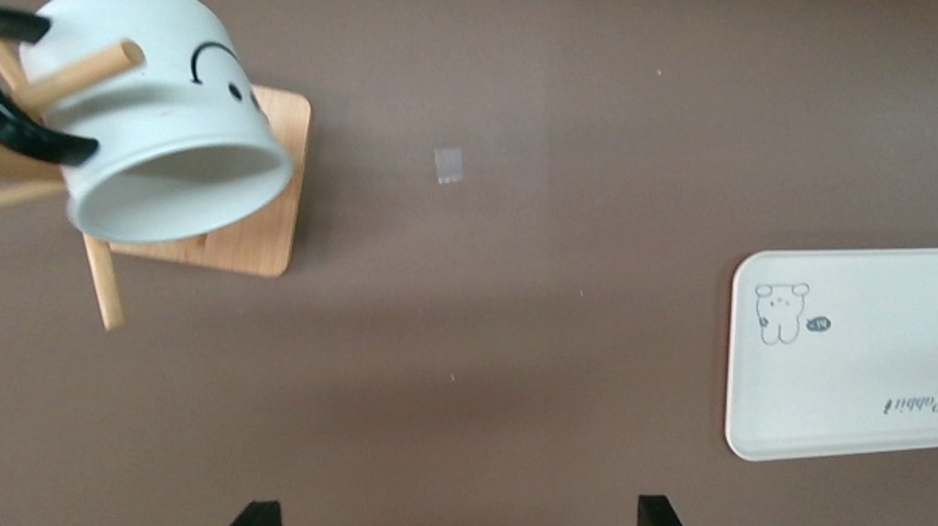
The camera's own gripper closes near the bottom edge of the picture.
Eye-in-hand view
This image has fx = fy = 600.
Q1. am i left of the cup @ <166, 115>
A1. no

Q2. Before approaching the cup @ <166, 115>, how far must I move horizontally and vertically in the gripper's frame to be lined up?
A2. Left 12.2 centimetres, then up 12.2 centimetres.

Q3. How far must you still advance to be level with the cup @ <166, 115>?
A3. Roughly 8.2 centimetres.

